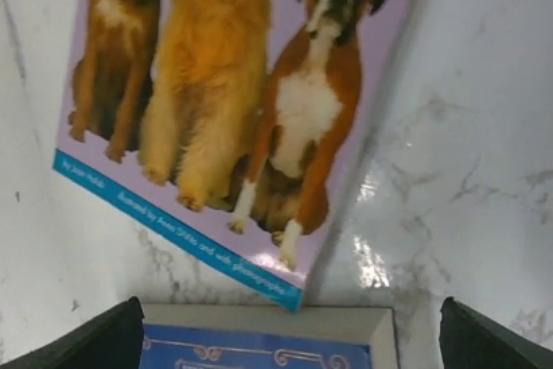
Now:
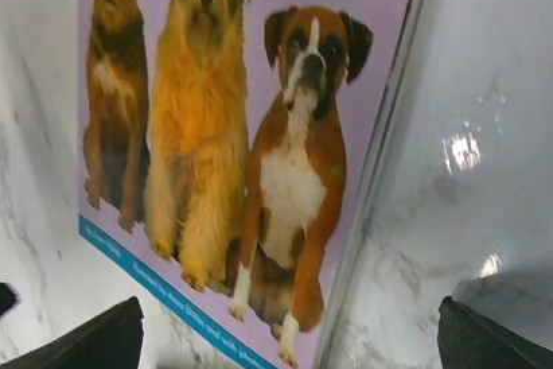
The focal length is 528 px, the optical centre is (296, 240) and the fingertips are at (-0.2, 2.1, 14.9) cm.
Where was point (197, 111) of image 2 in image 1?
[214, 41]
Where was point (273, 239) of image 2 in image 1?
[284, 152]
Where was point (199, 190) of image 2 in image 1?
[207, 115]
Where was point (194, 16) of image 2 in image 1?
out of view
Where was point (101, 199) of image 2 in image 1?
[87, 132]
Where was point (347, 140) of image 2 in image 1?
[365, 63]
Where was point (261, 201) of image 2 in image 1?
[275, 119]
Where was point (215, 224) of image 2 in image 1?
[223, 144]
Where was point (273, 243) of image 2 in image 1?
[283, 156]
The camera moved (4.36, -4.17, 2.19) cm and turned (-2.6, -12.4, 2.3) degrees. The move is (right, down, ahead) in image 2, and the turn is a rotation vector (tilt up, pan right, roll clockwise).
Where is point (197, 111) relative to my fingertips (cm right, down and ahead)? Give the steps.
Match in image 1: (214, 41)
Lens distortion: small
Corrected for the turn = (214, 41) rotated by (2.6, 12.4, -2.3) degrees = (320, 17)
Shift in x = 320 - 197 = 123 px
Pixels from centre = 320 - 296 = 24 px
Depth = (focal length * move right - pixels from centre * move ahead) / shift = (528 * 4.36 - 24 * 2.19) / 123 = (2302.08 - 52.56) / 123 = 2249.52 / 123 = 18.3 cm
Right of the camera = (x - centre x) * depth / focal length = (197 - 296) * 18.3 / 528 = -3.4 cm
Down from the camera = (y - centre y) * depth / focal length = (111 - 240) * 18.3 / 528 = -4.5 cm
From the fingertips = (right, down, depth) - fingertips = (-3.4, -4.5, 18.3) - (-0.2, 2.1, 14.9) = (-3.2, -6.6, 3.4) cm
Would the fingertips close on that exact spot? no
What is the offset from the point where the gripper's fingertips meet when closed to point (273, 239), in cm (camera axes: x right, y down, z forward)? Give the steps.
Match in image 1: (284, 152)
Lens distortion: small
Corrected for the turn = (284, 152) rotated by (2.6, 12.4, -2.3) degrees = (396, 123)
Shift in x = 396 - 273 = 123 px
Pixels from centre = 396 - 296 = 100 px
Depth = (focal length * move right - pixels from centre * move ahead) / shift = (528 * 4.36 - 100 * 2.19) / 123 = (2302.08 - 219) / 123 = 2083.08 / 123 = 16.9 cm
Right of the camera = (x - centre x) * depth / focal length = (273 - 296) * 16.9 / 528 = -0.7 cm
Down from the camera = (y - centre y) * depth / focal length = (239 - 240) * 16.9 / 528 = 0.0 cm
From the fingertips = (right, down, depth) - fingertips = (-0.7, 0.0, 16.9) - (-0.2, 2.1, 14.9) = (-0.5, -2.1, 2.0) cm
Would the fingertips close on that exact spot? no
